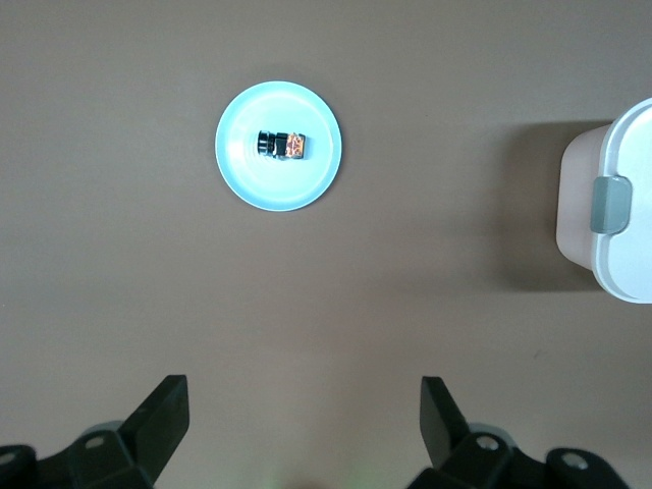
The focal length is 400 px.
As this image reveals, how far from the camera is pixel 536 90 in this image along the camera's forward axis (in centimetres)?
57.0

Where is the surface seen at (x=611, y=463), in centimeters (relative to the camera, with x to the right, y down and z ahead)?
(48.2, 36.5, 66.9)

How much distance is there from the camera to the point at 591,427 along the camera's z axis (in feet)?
2.161

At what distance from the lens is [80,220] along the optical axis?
0.617m

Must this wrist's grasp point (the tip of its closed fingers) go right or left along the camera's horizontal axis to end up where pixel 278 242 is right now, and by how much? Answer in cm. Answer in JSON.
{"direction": "left", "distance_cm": 6.9}

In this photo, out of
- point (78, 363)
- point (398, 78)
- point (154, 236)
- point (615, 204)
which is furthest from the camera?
point (78, 363)

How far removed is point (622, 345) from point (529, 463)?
2.242 ft

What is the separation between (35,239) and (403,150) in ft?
1.958

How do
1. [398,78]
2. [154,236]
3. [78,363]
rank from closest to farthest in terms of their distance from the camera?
1. [398,78]
2. [154,236]
3. [78,363]

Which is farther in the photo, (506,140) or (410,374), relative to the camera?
(410,374)

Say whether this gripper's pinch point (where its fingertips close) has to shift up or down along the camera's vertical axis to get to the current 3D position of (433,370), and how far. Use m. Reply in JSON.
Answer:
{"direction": "down", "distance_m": 0.137}

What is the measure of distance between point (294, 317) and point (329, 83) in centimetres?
36.2

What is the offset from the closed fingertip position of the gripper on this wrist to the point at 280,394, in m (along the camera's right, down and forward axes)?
(-0.071, 0.182, 0.496)

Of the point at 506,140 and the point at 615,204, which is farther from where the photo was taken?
the point at 506,140

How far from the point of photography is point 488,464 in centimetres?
9.6

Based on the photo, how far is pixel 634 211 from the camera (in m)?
0.447

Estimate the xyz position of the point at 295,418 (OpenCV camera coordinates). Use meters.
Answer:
(-0.057, 0.287, 0.667)

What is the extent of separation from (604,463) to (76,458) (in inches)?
5.19

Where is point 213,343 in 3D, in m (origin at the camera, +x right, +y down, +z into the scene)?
(-0.190, 0.156, 0.648)

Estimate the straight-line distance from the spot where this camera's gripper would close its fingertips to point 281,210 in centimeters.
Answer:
45.0

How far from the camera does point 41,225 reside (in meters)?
0.620

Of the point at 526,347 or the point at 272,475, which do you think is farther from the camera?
the point at 272,475

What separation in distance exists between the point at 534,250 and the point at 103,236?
67.6cm

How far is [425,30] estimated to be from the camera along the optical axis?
1.834 feet

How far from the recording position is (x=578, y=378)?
2.114 ft

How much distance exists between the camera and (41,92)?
0.585 meters

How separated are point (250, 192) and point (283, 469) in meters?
0.480
